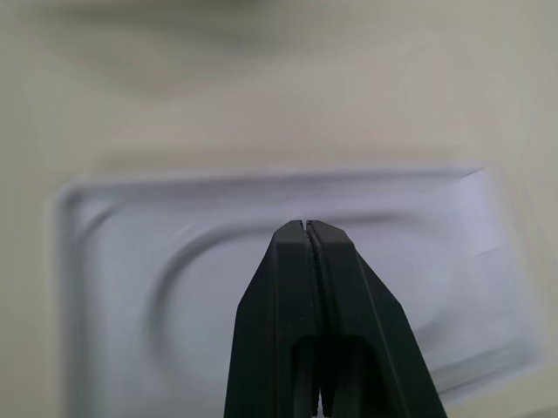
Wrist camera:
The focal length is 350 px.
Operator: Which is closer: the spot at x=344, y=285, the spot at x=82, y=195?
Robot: The spot at x=344, y=285.
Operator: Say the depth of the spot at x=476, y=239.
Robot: 185 mm.
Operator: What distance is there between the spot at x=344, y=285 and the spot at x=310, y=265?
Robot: 9 mm.
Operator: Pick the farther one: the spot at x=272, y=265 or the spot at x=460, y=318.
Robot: The spot at x=460, y=318.
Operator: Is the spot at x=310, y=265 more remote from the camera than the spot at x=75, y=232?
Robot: No.
